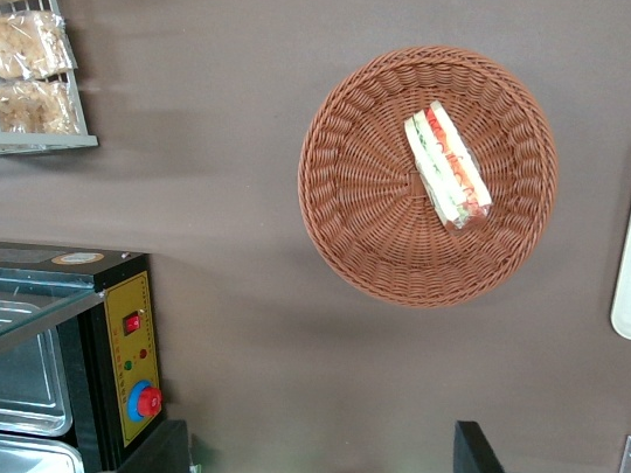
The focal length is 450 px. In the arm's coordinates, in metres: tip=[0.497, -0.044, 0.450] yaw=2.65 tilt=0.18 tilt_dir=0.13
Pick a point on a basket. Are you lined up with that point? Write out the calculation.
Basket: pixel (374, 227)
Where the gripper would land: (397, 232)
Error right in the picture ≈ -0.030 m
Error up in the picture ≈ 0.007 m
Picture right, in the arm's axes = (cos(yaw), sin(yaw)) = (cos(2.65), sin(2.65)) = (-0.882, 0.472)
Picture up, in the arm's axes = (-sin(yaw), cos(yaw)) = (-0.472, -0.882)
Move = error right × picture right + error up × picture up = -0.030 × (-0.882, 0.472) + 0.007 × (-0.472, -0.882) = (0.023, -0.020) m
New position = tip + move = (0.497, -0.044) + (0.023, -0.020) = (0.520, -0.064) m
Distance to move = √(0.023² + (-0.020)²) = 0.030 m
Lined up (within 0.02 m)? 0.030 ≥ 0.02, so no
